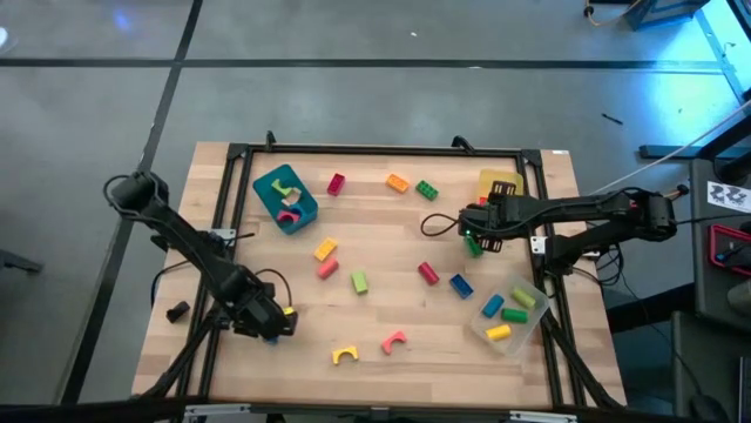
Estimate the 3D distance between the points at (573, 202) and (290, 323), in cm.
63.9
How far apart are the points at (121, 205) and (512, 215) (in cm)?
75.3
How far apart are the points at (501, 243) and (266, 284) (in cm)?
58.9
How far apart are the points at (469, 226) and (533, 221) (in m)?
0.136
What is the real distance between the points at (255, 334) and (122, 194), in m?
0.426
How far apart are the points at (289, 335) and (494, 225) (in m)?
0.510
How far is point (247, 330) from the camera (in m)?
0.861
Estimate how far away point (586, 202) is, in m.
0.711
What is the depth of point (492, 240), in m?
0.950
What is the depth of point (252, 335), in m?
0.886
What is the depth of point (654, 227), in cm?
67.9
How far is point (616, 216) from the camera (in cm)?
68.4
